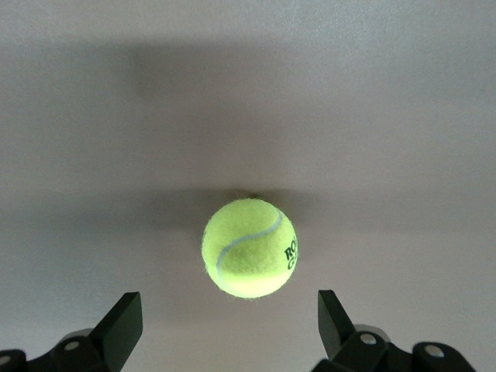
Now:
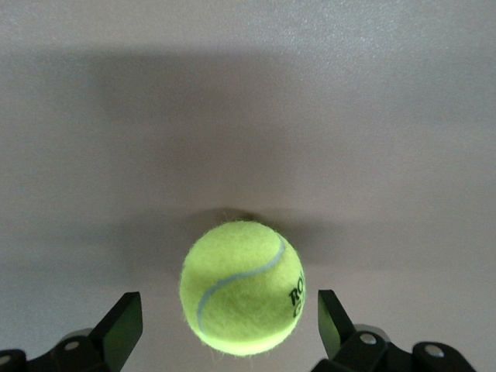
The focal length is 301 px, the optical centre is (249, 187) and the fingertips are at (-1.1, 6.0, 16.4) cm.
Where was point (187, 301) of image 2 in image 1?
[208, 257]
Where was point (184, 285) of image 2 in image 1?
[206, 246]
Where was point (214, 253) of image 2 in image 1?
[228, 221]
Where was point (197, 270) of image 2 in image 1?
[216, 233]
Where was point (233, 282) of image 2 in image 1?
[243, 242]
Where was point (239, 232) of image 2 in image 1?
[247, 206]
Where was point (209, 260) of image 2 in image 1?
[225, 226]
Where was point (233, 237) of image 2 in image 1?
[242, 210]
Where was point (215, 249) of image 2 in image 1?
[229, 218]
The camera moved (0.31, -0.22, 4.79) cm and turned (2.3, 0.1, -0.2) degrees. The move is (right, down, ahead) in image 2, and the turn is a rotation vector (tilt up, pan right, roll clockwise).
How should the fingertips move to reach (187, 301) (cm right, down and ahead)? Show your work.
Match in image 1: (208, 257)
Lens distortion: small
With the camera's turn undone = (208, 257) rotated by (-2.3, -0.1, 0.2) degrees = (207, 270)
Shift in y = 270 - 301 = -31 px
Pixels from centre = 270 - 187 = 83 px
Depth = (focal length * move down - pixels from centre * move ahead) / shift = (301 * (-0.22) - 83 * 4.79) / (-31) = (-66.22 - 397.57) / (-31) = -463.79 / (-31) = 15.0 cm
Right of the camera = (x - centre x) * depth / focal length = (187 - 249) * 15.0 / 301 = -3.1 cm
Down from the camera = (y - centre y) * depth / focal length = (301 - 187) * 15.0 / 301 = 5.7 cm
From the fingertips = (right, down, depth) - fingertips = (-3.1, 5.7, 15.0) - (-1.1, 6.0, 16.4) = (-2.0, -0.3, -1.4) cm
Would the fingertips close on that exact spot? maybe
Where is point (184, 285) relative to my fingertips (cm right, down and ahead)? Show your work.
Match in image 1: (206, 246)
Lens distortion: small
With the camera's turn undone = (206, 246) rotated by (-2.3, -0.1, 0.2) degrees = (205, 259)
Shift in y = 259 - 285 = -26 px
Pixels from centre = 259 - 187 = 72 px
Depth = (focal length * move down - pixels from centre * move ahead) / shift = (301 * (-0.22) - 72 * 4.79) / (-26) = (-66.22 - 344.88) / (-26) = -411.1 / (-26) = 15.8 cm
Right of the camera = (x - centre x) * depth / focal length = (184 - 249) * 15.8 / 301 = -3.4 cm
Down from the camera = (y - centre y) * depth / focal length = (285 - 187) * 15.8 / 301 = 5.1 cm
From the fingertips = (right, down, depth) - fingertips = (-3.4, 5.1, 15.8) - (-1.1, 6.0, 16.4) = (-2.3, -0.9, -0.6) cm
Would the fingertips close on that exact spot? maybe
